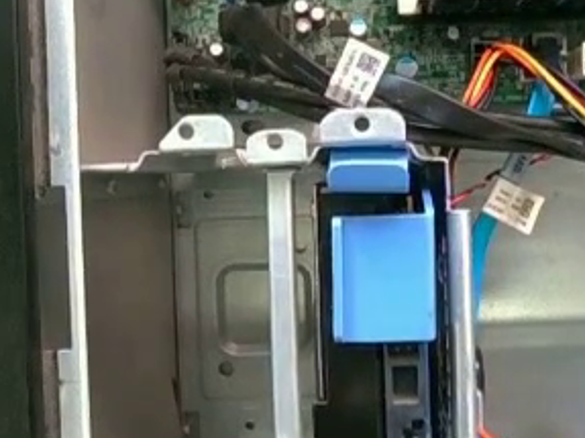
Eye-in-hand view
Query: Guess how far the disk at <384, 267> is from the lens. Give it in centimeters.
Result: That's 16.5 cm.
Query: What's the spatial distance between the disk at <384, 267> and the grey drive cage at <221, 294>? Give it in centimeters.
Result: 17.0 cm
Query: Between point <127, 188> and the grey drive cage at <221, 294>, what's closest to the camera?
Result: Point <127, 188>, it seems.
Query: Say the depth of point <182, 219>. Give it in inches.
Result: Its depth is about 12.9 in.
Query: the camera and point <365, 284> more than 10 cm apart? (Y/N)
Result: Y
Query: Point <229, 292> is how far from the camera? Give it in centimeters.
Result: Depth: 32.7 cm.
